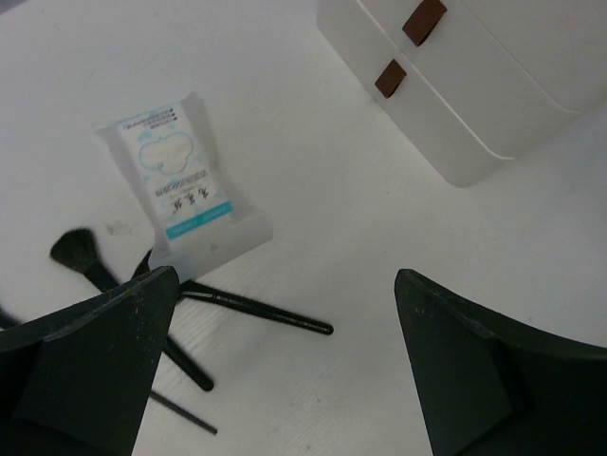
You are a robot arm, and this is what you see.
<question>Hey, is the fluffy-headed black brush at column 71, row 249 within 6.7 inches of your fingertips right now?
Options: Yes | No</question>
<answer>No</answer>
